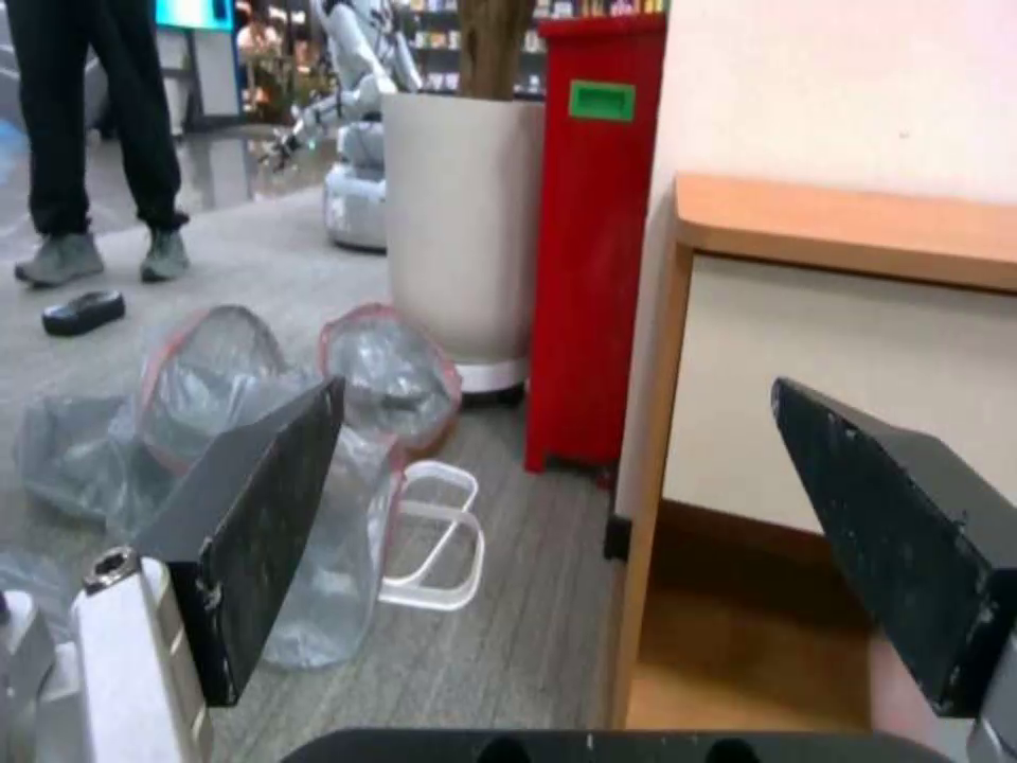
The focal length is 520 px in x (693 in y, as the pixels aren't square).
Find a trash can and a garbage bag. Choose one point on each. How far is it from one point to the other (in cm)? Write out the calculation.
Trash can: at (605, 61), depth ≈ 75.7 cm
Garbage bag: at (404, 385), depth ≈ 92.2 cm
Gap in the image plane ≈ 48.5 cm
Depth gap = 92.2 − 75.7 = 16.5 cm
Distance = √(gap in the image plane² + depth gap²) = √(48.5² + 16.5²) = 51.2 cm
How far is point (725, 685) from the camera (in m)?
0.54
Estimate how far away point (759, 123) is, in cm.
61.3
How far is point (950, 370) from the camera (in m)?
0.33
